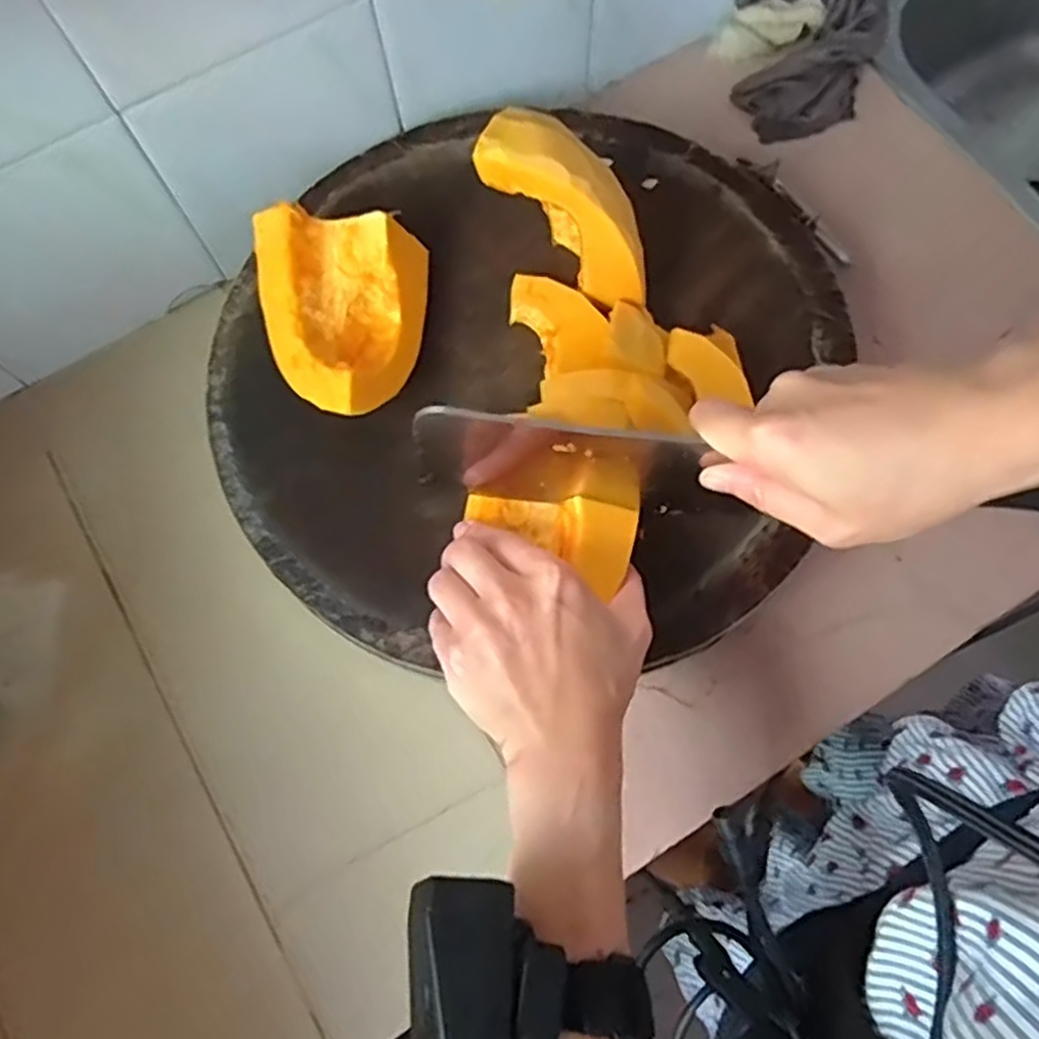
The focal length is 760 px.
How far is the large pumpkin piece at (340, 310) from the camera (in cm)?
43.4
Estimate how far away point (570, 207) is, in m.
0.37
